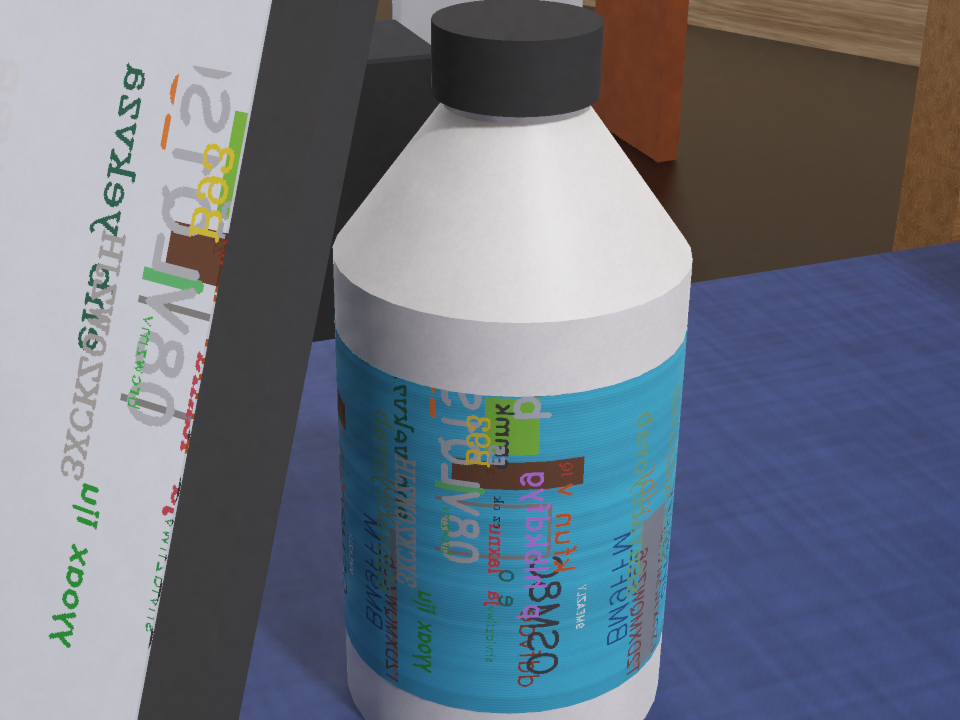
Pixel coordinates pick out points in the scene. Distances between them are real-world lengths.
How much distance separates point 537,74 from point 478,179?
2.0cm

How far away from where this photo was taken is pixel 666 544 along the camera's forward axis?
0.29 metres

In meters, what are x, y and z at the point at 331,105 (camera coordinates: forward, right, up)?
(0.170, -0.017, 0.029)

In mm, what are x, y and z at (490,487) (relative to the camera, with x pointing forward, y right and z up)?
(263, 2, -22)

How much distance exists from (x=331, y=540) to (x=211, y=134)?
20.4cm

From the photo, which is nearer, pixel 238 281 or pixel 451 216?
pixel 238 281

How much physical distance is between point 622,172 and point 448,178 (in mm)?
32

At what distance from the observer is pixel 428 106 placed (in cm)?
170.2

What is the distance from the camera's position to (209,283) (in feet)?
0.57

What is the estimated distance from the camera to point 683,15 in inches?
119.91

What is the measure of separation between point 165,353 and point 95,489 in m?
0.02

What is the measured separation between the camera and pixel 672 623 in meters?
0.34

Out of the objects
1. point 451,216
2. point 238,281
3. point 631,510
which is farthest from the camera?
point 631,510

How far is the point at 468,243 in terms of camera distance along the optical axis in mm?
252

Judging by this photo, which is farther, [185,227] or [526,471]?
[526,471]

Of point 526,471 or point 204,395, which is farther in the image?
point 526,471

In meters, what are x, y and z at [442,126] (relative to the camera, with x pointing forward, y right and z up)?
(0.261, -0.007, 0.041)

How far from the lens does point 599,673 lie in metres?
0.29

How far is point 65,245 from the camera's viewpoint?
0.18 m

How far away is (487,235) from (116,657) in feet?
0.33

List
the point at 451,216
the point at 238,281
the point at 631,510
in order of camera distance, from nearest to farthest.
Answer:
the point at 238,281, the point at 451,216, the point at 631,510

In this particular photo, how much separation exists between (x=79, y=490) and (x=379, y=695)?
0.422 ft

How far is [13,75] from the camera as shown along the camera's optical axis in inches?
7.38
